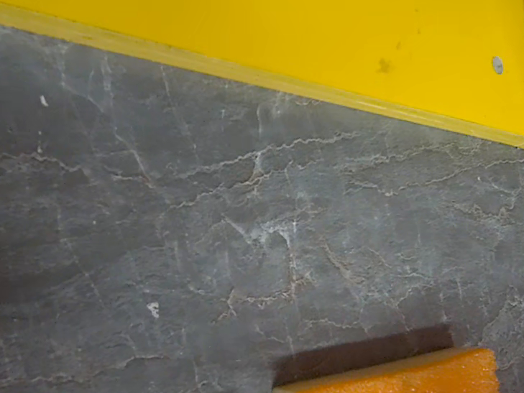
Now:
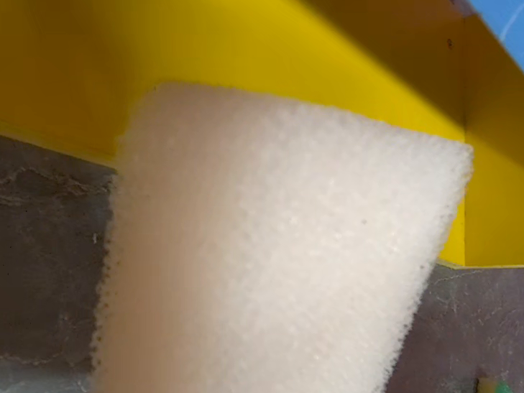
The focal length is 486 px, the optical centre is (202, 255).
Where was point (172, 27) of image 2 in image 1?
out of view
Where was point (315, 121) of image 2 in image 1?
moved
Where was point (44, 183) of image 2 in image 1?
out of view
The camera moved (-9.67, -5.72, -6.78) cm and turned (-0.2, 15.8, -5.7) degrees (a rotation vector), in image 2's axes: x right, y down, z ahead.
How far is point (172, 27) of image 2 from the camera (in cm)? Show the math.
In image 1: out of view, so can't triangulate
Depth ≈ 19.3 cm
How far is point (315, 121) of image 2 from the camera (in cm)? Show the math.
In image 1: it moved, so can't triangulate
Depth ≈ 7.6 cm
